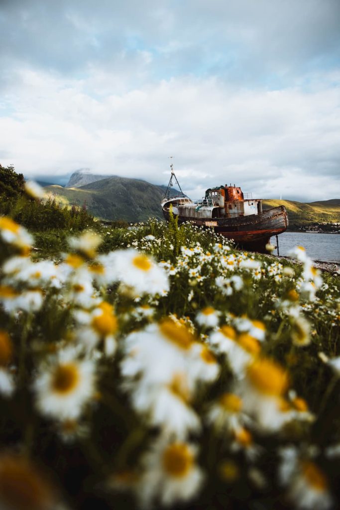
> Quick check: the yellow flower center at pixel (268, 377) wider than 3 centimetres?
No.
> Checking: how far is the daisy at pixel (265, 393) from my camera right now, in cm? Round it. Digits only.
11
